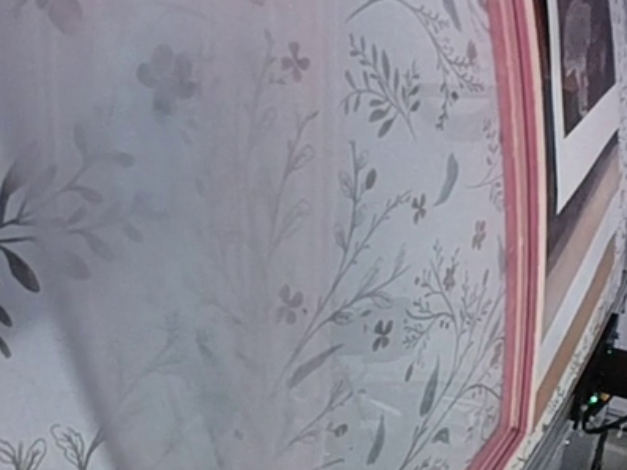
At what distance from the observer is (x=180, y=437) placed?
14.4cm

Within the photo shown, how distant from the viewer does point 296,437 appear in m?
0.183

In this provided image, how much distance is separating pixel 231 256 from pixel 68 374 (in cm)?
5.5

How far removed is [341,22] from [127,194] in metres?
0.096

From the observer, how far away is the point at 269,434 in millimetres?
172

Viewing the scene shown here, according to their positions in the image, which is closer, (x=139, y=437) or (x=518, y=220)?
(x=139, y=437)

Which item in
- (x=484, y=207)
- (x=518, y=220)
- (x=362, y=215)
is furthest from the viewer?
(x=518, y=220)

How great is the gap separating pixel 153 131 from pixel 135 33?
0.96 inches

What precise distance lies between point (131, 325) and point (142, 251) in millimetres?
19

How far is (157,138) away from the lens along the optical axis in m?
0.126

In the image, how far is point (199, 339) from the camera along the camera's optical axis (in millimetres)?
144

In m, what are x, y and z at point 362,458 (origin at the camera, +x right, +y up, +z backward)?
(0.023, -0.097, -0.222)

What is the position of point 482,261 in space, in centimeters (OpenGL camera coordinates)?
(9.2, -1.4, -28.3)

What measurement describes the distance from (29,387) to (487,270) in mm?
245

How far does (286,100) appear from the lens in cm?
15.7

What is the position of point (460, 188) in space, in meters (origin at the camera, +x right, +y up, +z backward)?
(0.070, 0.022, -0.251)

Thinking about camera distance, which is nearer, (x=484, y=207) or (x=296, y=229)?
(x=296, y=229)

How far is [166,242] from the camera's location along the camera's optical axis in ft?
0.433

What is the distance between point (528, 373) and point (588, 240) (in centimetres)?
19.6

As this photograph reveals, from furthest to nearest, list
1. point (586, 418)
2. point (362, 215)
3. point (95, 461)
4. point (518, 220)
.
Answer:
point (586, 418) > point (518, 220) > point (362, 215) > point (95, 461)

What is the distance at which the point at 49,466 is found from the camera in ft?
0.372

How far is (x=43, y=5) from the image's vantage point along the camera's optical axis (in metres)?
0.099

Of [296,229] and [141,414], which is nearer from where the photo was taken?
[141,414]
